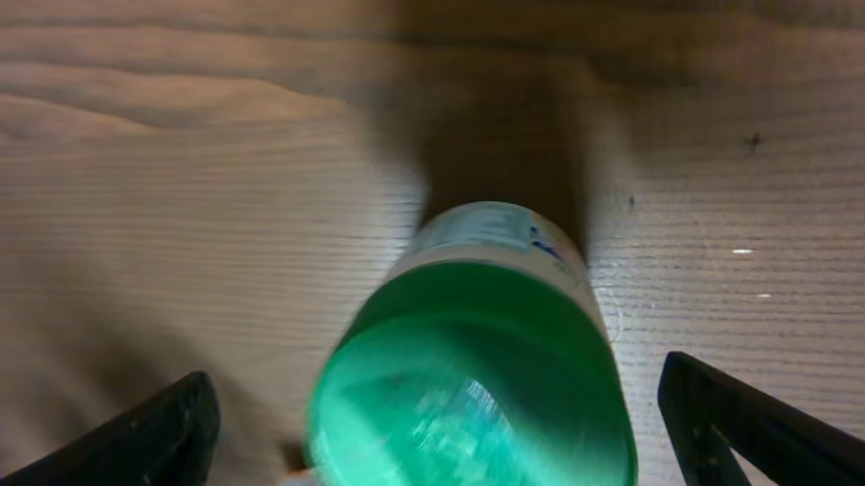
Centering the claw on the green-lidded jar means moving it 0.3 in to the right and 0.4 in up.
